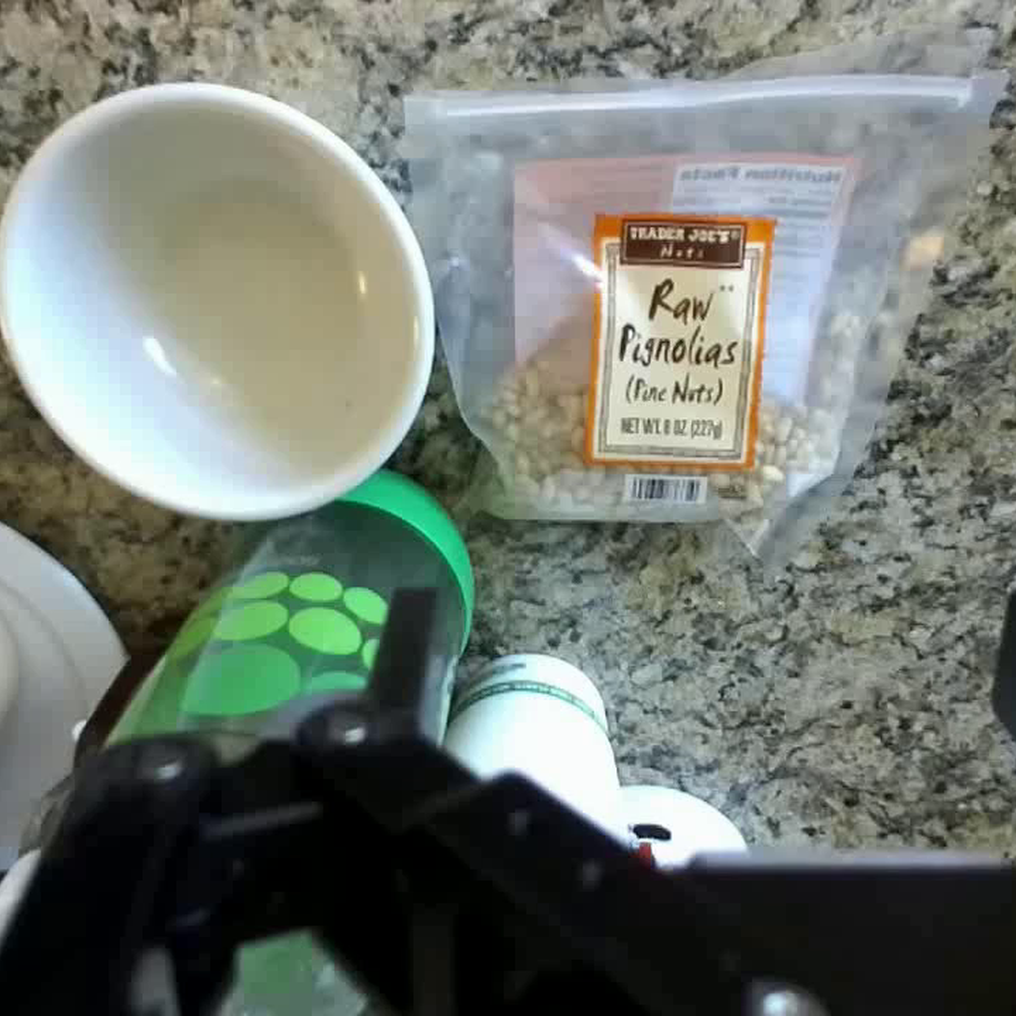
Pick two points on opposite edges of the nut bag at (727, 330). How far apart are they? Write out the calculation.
Real size ≈ 16.1 cm
Edge pixels: (699, 81), (752, 551)
Size in pixels = √((752 − 699)² + (551 − 81)²) = 473 px
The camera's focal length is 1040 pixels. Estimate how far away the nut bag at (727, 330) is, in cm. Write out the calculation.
Distance from the camera = focal length × real size ÷ size in pixels = 1040 × 16.1 ÷ 473 = 35.4 cm
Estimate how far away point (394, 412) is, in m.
0.321
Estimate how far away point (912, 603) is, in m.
0.407
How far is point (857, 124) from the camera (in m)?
0.321
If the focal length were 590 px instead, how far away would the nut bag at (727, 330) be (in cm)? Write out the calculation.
Distance from the camera = focal length × real size ÷ size in pixels = 590 × 16.1 ÷ 473 = 20.1 cm
